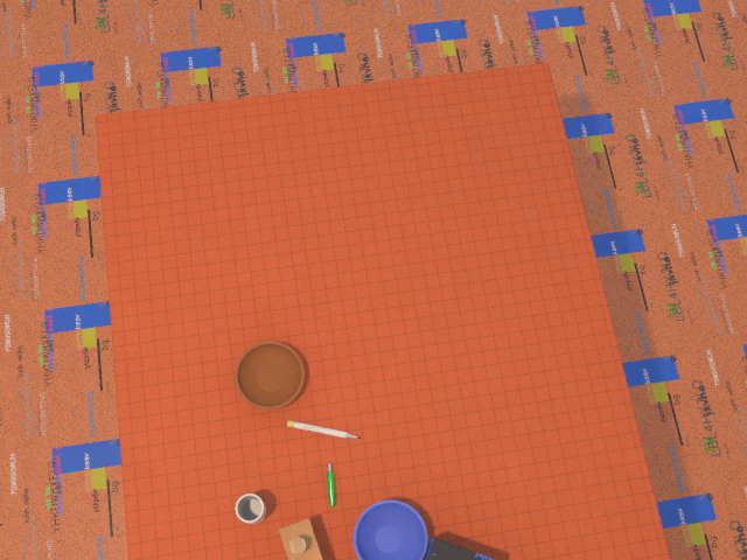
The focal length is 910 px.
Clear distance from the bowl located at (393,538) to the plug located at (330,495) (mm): 40
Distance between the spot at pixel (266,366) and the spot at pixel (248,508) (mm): 174
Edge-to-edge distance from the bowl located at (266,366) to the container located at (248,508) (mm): 103
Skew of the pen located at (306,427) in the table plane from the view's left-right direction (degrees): 11
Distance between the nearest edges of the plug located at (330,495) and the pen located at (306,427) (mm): 33
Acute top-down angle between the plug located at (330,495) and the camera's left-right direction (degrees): 85
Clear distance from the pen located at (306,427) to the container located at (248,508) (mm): 93
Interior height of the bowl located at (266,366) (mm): 22
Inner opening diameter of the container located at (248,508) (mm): 28
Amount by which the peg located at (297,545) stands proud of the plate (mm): 26
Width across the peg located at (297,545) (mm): 18
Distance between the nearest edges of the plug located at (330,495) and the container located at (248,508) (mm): 75
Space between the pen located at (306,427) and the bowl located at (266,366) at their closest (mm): 20
